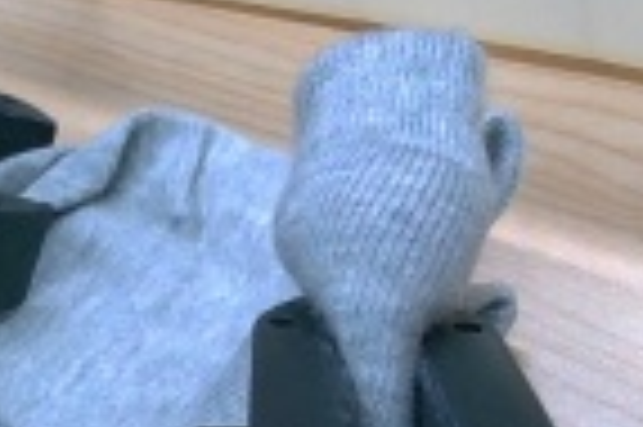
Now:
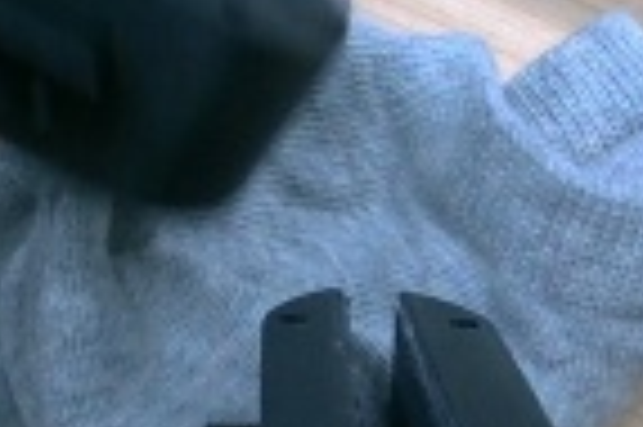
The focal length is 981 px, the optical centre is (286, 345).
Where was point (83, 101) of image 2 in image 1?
moved
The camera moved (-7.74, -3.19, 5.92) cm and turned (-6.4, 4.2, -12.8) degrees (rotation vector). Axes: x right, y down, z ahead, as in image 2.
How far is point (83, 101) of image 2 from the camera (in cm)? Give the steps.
Match in image 1: it moved, so can't triangulate
Depth: about 8.3 cm
